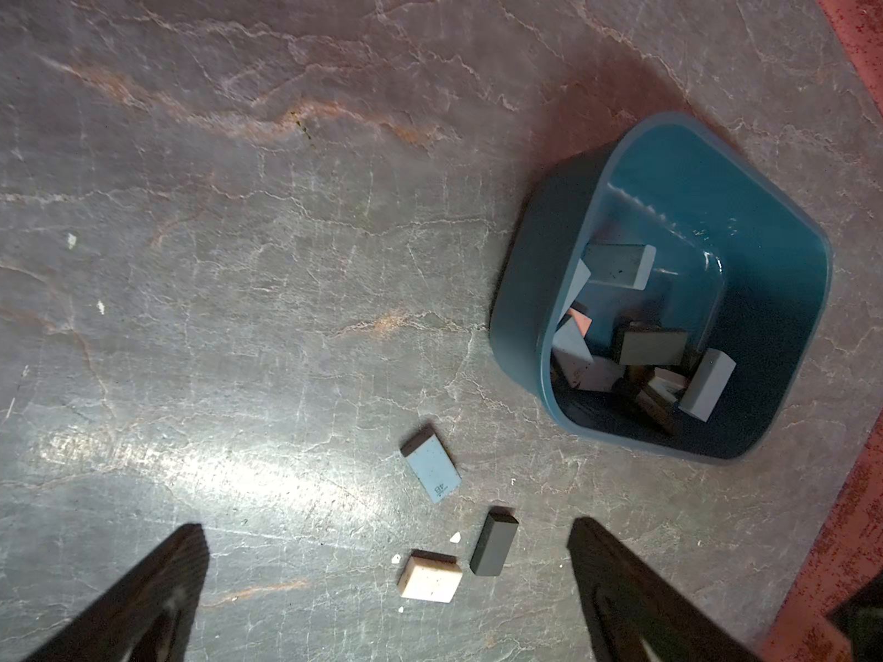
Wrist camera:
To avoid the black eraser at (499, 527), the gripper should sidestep left.
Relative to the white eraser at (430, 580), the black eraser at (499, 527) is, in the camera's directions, 2.1 in to the right, 1.1 in up and 0.6 in forward.
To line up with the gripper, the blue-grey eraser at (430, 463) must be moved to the left in this image.
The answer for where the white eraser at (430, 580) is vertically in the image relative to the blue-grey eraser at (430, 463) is down.
